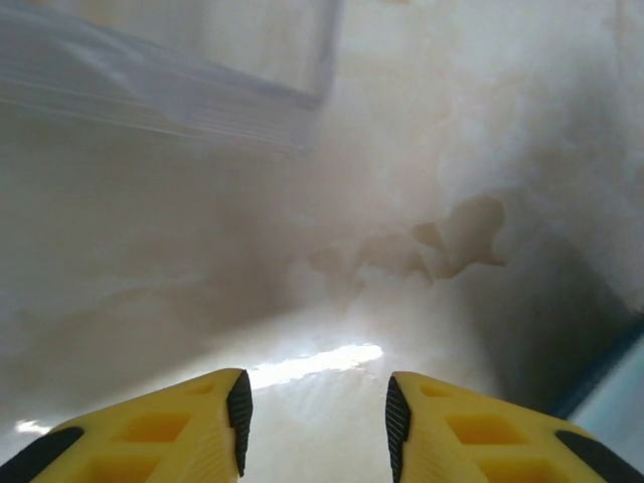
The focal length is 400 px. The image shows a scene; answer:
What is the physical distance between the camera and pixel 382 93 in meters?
0.113

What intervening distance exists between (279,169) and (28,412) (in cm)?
8.3

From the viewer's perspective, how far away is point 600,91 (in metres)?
0.151

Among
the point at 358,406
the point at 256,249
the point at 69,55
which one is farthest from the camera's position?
the point at 358,406

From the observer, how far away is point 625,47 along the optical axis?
0.498 ft

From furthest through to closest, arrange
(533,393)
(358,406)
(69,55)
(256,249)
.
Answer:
(533,393) → (358,406) → (256,249) → (69,55)

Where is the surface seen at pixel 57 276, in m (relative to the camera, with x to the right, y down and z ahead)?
(-0.058, 0.007, 0.088)

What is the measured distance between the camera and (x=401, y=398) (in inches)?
3.13

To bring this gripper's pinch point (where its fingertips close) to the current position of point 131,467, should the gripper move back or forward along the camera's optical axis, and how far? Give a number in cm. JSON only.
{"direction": "back", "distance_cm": 3.6}

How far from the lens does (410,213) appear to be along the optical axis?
124 millimetres

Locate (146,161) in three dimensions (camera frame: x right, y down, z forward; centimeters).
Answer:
(-3.9, -1.9, 9.1)

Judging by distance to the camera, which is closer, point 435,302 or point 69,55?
point 69,55

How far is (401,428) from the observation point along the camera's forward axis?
8.0 centimetres

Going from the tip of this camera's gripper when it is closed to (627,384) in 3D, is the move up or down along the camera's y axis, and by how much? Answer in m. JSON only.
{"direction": "down", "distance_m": 0.030}

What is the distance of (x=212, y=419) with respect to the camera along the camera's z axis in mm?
67

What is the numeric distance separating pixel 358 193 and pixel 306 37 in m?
0.044

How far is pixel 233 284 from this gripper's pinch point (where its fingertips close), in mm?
35

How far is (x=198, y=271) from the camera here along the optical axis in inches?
3.96

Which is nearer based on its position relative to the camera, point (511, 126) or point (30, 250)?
point (30, 250)

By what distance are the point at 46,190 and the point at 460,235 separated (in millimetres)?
118

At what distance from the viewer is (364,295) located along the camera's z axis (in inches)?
4.83

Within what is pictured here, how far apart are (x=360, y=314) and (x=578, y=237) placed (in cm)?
10.4

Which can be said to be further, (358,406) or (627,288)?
(627,288)

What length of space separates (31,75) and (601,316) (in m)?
0.221

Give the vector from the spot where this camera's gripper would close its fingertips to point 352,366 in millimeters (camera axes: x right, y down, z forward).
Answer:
(11, 4, 32)

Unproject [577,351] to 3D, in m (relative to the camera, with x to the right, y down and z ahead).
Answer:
(0.117, 0.048, 0.174)

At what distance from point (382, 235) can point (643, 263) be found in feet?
0.483
